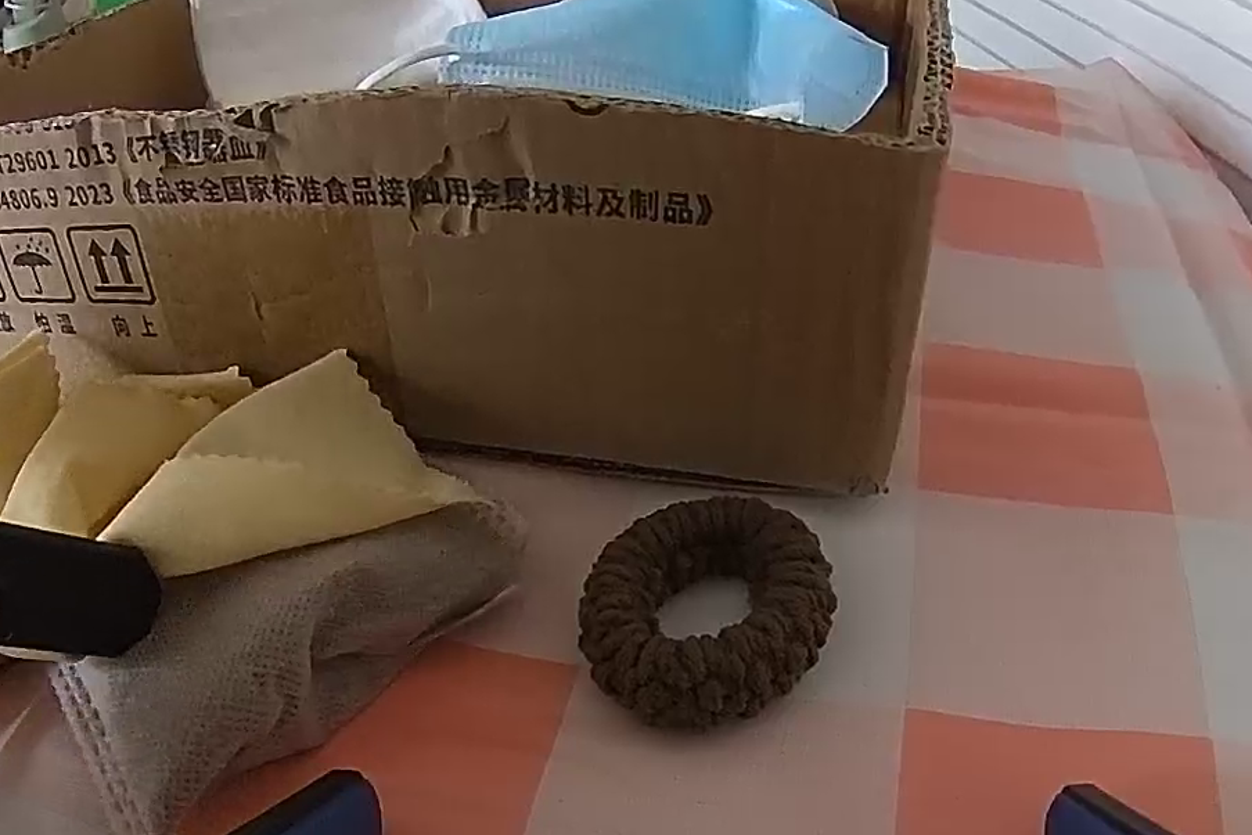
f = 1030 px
I need the image direction: is the cardboard box at (546, 272) up or down from the brown knitted scrunchie in this shot? Up.
Is the brown knitted scrunchie more than 0.8 inches in width? (yes/no) Yes.
